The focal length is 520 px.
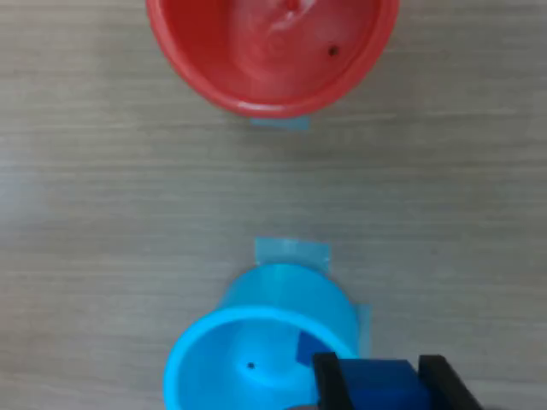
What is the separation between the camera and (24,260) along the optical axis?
0.334 m

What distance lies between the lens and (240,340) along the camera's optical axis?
1.042ft

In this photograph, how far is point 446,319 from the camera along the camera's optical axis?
297 millimetres

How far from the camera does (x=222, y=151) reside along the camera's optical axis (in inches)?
11.49

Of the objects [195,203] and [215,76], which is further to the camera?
[195,203]

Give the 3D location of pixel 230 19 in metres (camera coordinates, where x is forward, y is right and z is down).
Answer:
(0.264, -0.021, -0.094)

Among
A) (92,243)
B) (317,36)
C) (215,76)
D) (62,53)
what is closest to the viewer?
(215,76)

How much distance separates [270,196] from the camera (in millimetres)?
295

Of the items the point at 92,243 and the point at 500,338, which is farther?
the point at 92,243

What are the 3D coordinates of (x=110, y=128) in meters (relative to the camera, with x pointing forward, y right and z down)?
(0.299, -0.092, -0.045)

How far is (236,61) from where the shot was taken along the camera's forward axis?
0.269 m

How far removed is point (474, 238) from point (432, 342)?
0.066 metres

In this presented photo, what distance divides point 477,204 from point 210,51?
0.515ft

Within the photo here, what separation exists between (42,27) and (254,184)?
0.144 meters

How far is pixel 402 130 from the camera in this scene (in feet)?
0.893

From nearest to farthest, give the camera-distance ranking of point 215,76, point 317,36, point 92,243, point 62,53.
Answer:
1. point 215,76
2. point 317,36
3. point 62,53
4. point 92,243

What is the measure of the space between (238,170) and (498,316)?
0.166m

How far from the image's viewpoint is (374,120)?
0.273 m

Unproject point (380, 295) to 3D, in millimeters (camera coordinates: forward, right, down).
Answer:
(300, 62, 51)

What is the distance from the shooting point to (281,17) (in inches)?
10.32

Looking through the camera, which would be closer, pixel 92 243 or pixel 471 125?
pixel 471 125

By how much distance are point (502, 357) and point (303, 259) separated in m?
0.124

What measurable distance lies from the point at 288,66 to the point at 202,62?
2.39 inches
